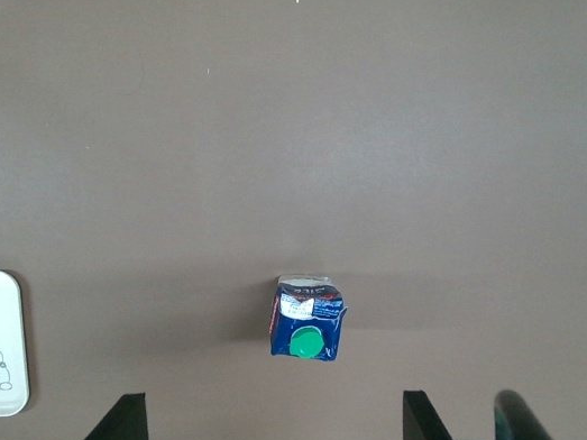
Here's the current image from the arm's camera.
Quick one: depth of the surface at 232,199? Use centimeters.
~63.0 cm
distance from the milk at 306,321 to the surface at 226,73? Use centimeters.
~37.7 cm
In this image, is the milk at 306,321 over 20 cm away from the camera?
Yep
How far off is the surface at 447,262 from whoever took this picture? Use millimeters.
~627 mm
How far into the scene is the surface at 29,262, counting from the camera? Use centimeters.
~64.0 cm
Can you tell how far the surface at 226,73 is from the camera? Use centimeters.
~62.0 cm
